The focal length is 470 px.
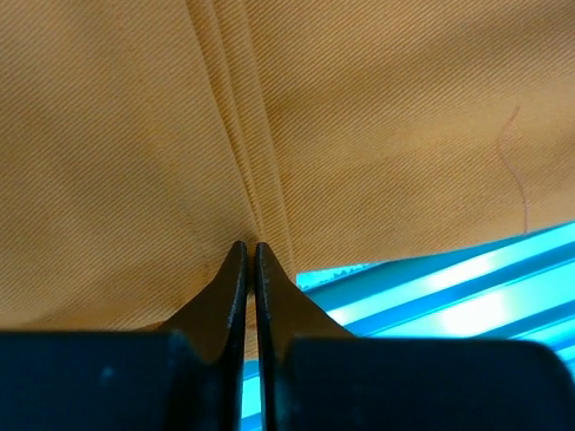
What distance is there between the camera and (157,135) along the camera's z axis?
0.14 meters

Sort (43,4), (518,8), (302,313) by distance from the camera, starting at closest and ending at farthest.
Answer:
(302,313) < (43,4) < (518,8)

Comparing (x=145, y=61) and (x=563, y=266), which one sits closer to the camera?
(x=145, y=61)

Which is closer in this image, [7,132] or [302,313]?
[302,313]

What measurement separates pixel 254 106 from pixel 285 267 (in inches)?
2.18

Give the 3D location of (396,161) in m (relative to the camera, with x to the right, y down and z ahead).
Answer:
(0.036, -0.018, 0.158)

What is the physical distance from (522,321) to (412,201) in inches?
3.61

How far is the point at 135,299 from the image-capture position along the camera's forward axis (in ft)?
0.51

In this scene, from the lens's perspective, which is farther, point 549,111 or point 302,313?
point 549,111

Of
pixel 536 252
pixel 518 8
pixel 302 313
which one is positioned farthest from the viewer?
pixel 536 252

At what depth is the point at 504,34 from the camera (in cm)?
14.6

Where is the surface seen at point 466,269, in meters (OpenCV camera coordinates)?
(0.073, 0.022, 0.194)

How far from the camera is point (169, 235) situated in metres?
0.15

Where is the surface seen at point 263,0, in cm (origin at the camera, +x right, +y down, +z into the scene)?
(-0.7, -6.2, 13.2)

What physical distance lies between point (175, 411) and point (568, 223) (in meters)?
0.20

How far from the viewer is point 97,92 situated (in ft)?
0.43

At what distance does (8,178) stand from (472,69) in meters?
0.15

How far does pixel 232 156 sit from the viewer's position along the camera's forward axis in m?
0.14

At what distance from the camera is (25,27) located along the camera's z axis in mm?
120

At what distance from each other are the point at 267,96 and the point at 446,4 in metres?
0.06

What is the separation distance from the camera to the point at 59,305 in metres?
0.15

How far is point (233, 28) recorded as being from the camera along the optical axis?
5.19 inches
